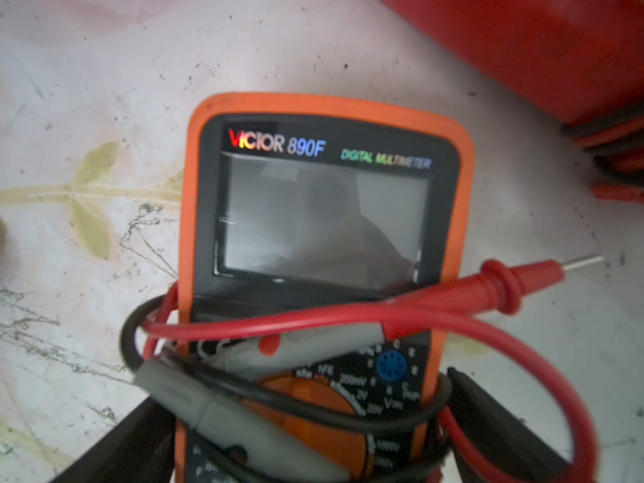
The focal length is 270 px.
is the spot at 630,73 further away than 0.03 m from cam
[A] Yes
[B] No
A
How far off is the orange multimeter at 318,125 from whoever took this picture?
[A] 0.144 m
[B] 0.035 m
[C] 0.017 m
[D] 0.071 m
D
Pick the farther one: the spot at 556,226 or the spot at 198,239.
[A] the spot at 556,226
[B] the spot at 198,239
A
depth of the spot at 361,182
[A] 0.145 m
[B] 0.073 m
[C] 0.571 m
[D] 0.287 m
B
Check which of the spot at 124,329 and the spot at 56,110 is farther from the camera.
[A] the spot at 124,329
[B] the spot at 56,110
B
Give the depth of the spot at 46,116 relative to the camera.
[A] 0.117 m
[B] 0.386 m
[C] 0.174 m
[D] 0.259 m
A
